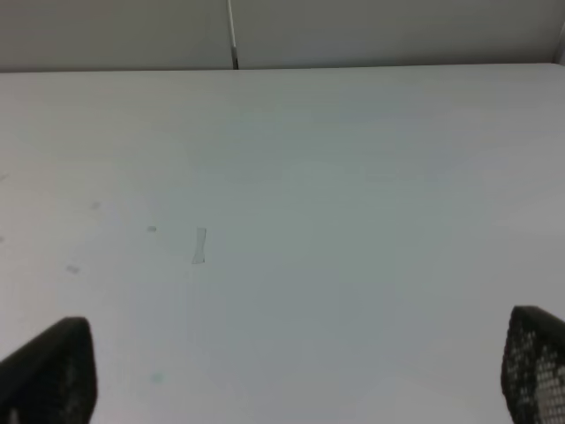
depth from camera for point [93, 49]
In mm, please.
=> 674
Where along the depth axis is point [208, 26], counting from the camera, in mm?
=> 649
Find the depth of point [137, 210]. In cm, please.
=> 47.1
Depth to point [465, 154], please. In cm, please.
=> 53.3
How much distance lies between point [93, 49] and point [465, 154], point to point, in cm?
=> 46.3
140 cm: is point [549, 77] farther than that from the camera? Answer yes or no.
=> no
